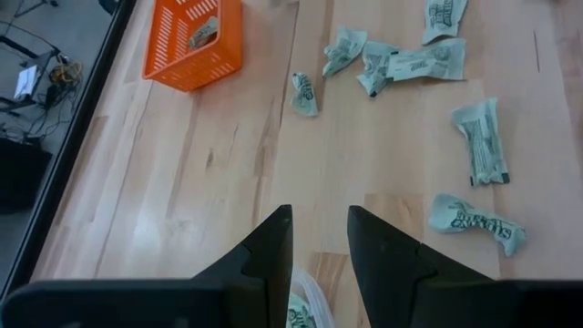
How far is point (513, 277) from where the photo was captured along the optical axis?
0.176 meters

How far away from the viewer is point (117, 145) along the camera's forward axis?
41.3 centimetres

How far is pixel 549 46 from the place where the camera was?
8.28 inches

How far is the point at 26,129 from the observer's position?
8.153 feet

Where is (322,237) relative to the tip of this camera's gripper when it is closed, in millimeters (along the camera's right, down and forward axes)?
(13, 38, 128)

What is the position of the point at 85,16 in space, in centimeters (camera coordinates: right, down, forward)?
(-203.9, -146.2, 284.5)

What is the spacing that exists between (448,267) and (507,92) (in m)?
0.207

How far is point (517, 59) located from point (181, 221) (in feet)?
1.082

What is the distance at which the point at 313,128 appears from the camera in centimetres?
27.7

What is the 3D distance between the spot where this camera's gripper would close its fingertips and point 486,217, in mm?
134

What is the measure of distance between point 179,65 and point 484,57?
29.1 centimetres

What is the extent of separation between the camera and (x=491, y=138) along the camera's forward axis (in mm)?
202

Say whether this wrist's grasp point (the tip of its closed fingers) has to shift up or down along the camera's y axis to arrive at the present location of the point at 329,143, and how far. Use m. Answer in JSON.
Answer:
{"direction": "up", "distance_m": 0.040}

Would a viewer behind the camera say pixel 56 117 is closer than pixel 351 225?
No

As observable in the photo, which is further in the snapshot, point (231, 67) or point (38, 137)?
point (38, 137)

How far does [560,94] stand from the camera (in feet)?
0.646

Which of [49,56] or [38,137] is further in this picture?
[49,56]

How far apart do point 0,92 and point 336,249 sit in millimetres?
3595

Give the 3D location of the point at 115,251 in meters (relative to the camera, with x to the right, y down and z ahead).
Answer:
(-0.208, 0.098, 0.340)

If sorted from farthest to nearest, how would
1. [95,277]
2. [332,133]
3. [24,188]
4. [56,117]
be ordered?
[56,117], [24,188], [95,277], [332,133]

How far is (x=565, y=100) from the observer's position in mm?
195

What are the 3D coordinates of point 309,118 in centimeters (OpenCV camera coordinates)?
(1.4, -4.6, 28.3)

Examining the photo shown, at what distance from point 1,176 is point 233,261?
2.739 meters

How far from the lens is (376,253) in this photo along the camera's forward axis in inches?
3.03

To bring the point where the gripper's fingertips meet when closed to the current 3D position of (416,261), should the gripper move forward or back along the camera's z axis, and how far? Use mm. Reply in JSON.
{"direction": "back", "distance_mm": 45}

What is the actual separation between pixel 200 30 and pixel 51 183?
309mm

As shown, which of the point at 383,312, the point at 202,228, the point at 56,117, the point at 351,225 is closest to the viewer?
the point at 383,312
